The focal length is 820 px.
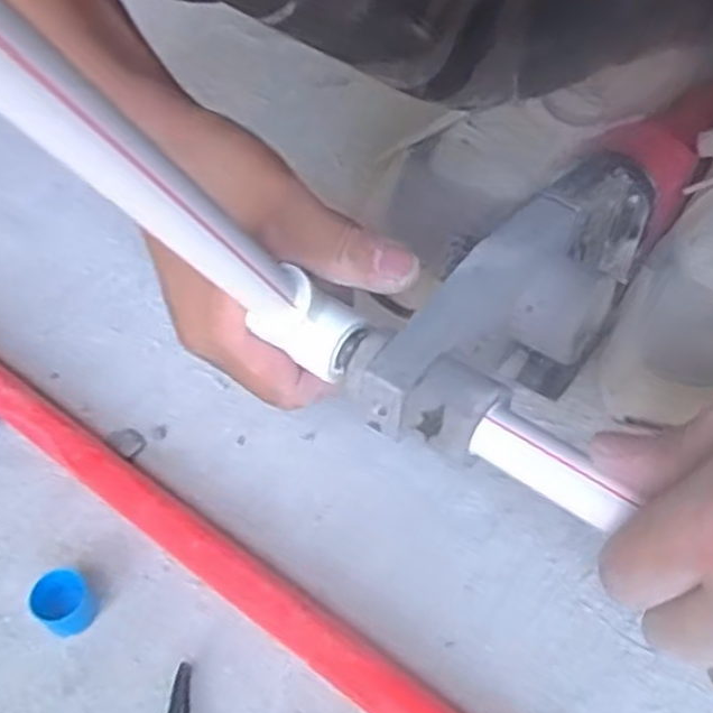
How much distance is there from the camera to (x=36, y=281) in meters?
0.485

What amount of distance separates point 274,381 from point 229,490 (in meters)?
0.085

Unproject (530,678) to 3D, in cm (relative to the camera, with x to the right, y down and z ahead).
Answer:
(6.9, 12.8, 32.5)

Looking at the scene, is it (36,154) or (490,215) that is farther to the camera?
(36,154)

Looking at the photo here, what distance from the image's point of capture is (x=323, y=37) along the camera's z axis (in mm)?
272

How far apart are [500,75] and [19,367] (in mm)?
286

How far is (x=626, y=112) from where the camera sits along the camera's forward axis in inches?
16.38

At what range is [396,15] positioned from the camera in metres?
0.282

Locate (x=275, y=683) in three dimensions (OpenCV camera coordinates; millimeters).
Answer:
(-33, 132, 328)

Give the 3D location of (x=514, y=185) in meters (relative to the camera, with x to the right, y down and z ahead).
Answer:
(0.081, -0.088, 0.425)

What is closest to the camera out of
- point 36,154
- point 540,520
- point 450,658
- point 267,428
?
point 450,658

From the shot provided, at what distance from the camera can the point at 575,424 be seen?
40.0 centimetres

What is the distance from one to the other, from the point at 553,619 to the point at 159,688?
0.539ft

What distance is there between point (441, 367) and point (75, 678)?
0.199 metres

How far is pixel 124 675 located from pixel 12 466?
0.129 meters

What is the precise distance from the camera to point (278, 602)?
1.078 ft

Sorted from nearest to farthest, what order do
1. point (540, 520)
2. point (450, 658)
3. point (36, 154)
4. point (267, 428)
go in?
point (450, 658) → point (540, 520) → point (267, 428) → point (36, 154)

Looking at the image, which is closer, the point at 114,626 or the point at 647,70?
the point at 114,626

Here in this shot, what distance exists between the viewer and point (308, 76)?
0.609m

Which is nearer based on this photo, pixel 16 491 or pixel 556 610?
pixel 556 610

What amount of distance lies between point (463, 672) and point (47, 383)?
26.0 cm

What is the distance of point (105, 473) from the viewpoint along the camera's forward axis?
0.373m

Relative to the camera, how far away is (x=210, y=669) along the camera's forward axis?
13.06 inches
